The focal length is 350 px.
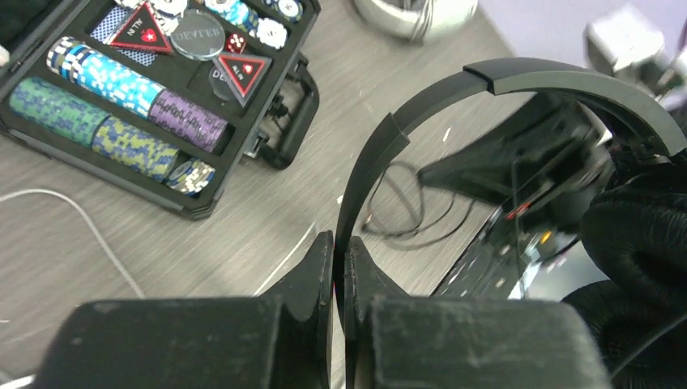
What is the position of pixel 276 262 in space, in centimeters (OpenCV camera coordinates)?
(-8.1, 8.1, 42.7)

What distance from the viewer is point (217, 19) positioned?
400 mm

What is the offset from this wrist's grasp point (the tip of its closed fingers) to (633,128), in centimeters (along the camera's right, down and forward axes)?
(10.0, -4.1, -3.3)

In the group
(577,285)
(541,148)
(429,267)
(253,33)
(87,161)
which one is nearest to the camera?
(541,148)

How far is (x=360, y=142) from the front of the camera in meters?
0.512

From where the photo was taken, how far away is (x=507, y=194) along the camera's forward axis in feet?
0.984

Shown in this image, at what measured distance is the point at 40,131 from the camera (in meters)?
0.313

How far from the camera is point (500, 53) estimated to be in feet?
2.266

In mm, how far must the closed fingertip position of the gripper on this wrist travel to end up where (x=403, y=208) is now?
380

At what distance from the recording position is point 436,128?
579 mm

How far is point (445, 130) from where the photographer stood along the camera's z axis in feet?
1.922

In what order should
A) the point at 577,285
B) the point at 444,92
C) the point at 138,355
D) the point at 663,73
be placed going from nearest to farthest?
the point at 138,355
the point at 444,92
the point at 663,73
the point at 577,285

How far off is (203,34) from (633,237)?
1.371 ft

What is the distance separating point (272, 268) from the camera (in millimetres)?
423

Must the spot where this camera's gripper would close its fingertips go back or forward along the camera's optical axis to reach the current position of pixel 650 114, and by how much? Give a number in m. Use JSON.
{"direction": "back", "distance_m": 0.039}

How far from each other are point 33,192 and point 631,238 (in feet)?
1.534

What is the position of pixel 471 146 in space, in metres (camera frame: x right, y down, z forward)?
(0.105, -0.042, 0.288)

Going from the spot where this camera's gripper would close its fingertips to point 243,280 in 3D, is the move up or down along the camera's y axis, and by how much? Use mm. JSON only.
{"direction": "down", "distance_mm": 80}

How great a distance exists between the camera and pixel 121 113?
34.2 centimetres

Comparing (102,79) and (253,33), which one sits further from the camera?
(253,33)

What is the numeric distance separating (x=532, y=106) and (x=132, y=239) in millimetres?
400

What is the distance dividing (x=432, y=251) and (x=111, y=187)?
420mm

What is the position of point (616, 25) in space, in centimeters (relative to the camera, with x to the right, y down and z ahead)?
(17.5, -11.0, 22.3)

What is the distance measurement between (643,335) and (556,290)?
550mm

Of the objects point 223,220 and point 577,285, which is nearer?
point 223,220

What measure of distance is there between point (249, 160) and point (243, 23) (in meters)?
0.164

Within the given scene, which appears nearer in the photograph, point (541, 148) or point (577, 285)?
point (541, 148)
